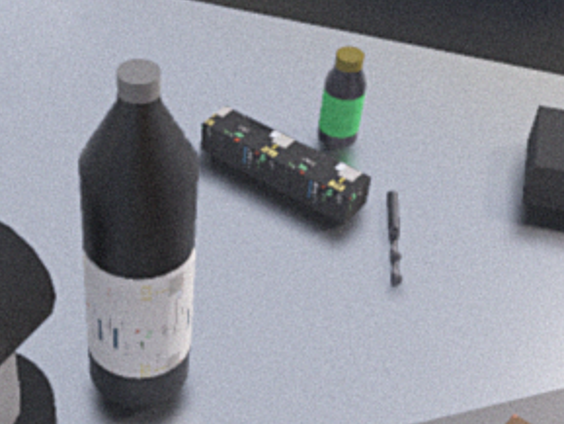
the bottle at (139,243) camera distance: 73.6 centimetres
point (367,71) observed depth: 126.5 centimetres
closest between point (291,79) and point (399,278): point (399,278)
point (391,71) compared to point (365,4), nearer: point (391,71)
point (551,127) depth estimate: 112.6 centimetres
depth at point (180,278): 78.4 centimetres
